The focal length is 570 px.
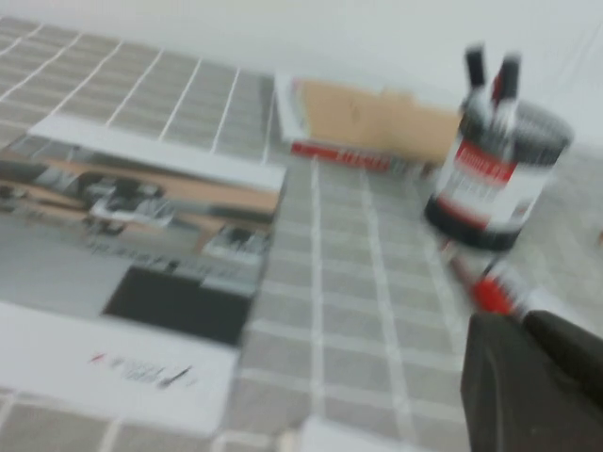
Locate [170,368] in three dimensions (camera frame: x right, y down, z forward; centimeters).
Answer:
(-6.5, 7.0, 29.8)

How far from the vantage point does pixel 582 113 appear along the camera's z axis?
0.759 metres

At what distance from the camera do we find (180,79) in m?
0.662

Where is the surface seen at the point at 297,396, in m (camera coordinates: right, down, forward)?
(0.001, 0.087, 0.304)

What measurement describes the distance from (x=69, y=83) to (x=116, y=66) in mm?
83

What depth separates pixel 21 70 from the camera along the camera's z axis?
59.2 cm

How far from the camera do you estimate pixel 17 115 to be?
1.662 ft

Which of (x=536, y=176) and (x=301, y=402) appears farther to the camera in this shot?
(x=536, y=176)

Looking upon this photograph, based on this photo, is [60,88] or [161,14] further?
[161,14]

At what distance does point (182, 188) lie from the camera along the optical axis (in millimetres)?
453

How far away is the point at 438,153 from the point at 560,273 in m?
0.162

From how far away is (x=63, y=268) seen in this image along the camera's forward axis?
34.4 centimetres

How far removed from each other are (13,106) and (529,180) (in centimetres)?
44.6

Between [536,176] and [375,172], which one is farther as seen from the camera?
[375,172]

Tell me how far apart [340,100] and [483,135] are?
0.216 metres

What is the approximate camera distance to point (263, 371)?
1.029 ft

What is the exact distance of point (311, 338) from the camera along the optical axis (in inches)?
13.59

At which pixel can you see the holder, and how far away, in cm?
(495,171), 44.4 cm
